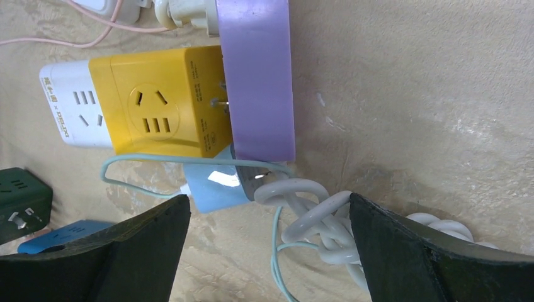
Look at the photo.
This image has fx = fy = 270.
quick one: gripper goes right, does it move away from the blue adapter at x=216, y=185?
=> Yes.
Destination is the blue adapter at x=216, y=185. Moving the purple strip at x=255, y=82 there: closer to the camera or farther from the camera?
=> Farther.
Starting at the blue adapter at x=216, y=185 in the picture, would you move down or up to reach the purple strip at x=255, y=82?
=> Up.
